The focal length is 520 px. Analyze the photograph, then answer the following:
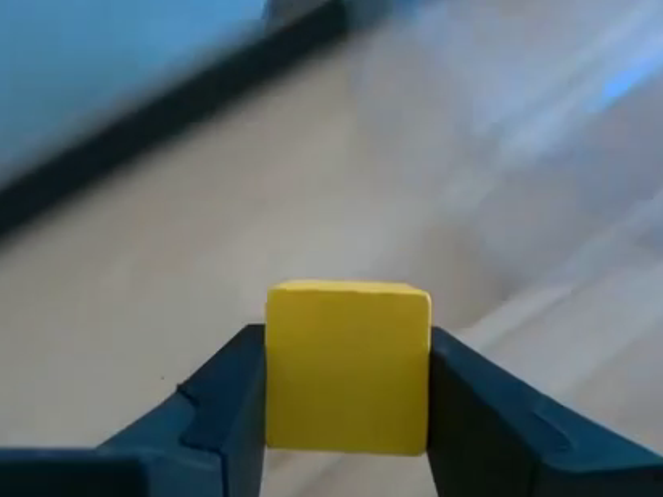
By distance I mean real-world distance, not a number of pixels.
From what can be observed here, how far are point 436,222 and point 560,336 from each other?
79 mm

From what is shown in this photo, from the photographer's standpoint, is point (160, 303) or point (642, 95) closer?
point (160, 303)

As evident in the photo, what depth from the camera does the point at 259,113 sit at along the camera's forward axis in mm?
276

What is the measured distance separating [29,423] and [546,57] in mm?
322

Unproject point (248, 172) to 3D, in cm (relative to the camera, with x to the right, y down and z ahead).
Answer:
(-4.3, -3.8, 26.4)

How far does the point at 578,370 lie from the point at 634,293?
50mm

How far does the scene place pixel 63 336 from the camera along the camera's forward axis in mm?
229

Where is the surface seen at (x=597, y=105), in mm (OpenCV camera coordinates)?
(144, -78, 293)

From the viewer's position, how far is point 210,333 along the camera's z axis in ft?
0.774

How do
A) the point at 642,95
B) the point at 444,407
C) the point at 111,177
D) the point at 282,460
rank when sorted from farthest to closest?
the point at 642,95 → the point at 111,177 → the point at 282,460 → the point at 444,407

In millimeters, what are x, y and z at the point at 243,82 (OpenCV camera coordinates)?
(-48, -90, 282)

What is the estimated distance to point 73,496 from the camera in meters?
0.034

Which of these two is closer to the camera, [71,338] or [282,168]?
[71,338]

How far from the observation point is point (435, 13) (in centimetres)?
30.5

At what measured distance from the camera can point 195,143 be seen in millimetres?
267

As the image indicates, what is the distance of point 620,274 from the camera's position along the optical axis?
263 mm

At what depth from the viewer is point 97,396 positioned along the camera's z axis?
0.728 ft

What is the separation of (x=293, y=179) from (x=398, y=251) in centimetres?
6.4

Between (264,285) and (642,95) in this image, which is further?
(642,95)

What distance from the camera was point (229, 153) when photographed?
26.7 centimetres

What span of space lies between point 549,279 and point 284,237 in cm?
13.1

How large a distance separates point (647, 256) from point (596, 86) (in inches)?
3.88

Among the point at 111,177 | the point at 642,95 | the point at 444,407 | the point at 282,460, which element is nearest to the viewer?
the point at 444,407
